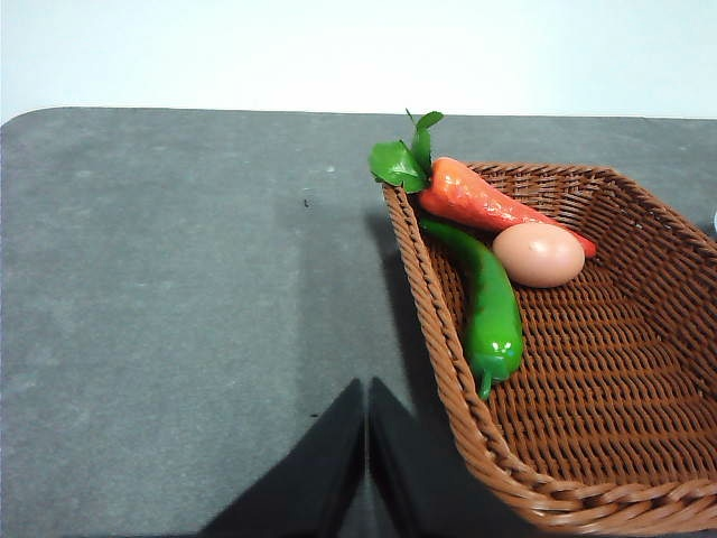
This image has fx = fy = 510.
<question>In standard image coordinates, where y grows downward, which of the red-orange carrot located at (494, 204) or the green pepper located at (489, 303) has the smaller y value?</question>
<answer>the red-orange carrot</answer>
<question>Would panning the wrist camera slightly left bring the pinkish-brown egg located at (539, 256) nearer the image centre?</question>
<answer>no</answer>
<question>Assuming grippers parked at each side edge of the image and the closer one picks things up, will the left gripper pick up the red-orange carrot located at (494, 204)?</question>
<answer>no</answer>
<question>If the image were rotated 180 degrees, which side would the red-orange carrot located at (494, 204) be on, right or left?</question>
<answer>left</answer>
